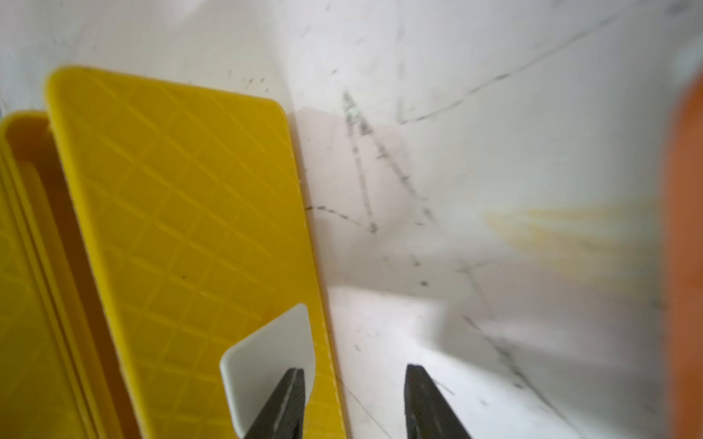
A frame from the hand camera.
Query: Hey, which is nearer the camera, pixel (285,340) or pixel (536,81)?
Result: Pixel (536,81).
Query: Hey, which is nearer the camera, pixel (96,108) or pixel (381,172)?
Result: Pixel (96,108).
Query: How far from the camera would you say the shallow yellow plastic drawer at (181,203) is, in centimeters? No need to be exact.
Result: About 8 cm.
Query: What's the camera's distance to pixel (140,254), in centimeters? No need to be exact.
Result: About 7 cm.
